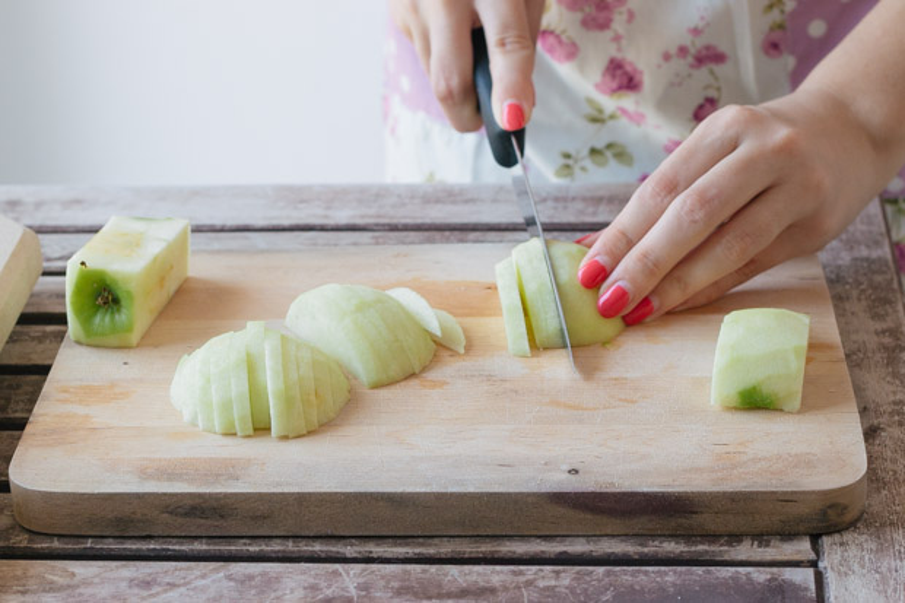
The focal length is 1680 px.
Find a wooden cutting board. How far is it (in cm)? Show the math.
Location: (447, 425)
Endpoints: (27, 431), (856, 425)
Apparent size = √((856 − 27)² + (431 − 425)²) = 829 px
Actual size ≈ 32.1 cm
Depth = focal length × actual size / apparent size = 1680 × 32.1 / 829 = 65.1 cm
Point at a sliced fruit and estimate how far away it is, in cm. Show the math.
Location: (362, 332)
Endpoints: (294, 301), (428, 361)
Apparent size = √((428 − 294)² + (361 − 301)²) = 147 px
Actual size ≈ 6.1 cm
Depth = focal length × actual size / apparent size = 1680 × 6.1 / 147 = 69.7 cm
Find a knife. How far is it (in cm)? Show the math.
Location: (510, 159)
Endpoints: (472, 31), (577, 373)
Apparent size = √((577 − 472)² + (373 − 31)²) = 358 px
Actual size ≈ 16.4 cm
Depth = focal length × actual size / apparent size = 1680 × 16.4 / 358 = 77.0 cm
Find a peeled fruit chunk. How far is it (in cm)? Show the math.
Location: (259, 384)
Endpoints: (172, 381), (348, 387)
Apparent size = √((348 − 172)² + (387 − 381)²) = 176 px
Actual size ≈ 6.9 cm
Depth = focal length × actual size / apparent size = 1680 × 6.9 / 176 = 65.9 cm
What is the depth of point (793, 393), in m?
0.66
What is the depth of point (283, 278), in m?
0.77
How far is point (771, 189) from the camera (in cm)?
73.2
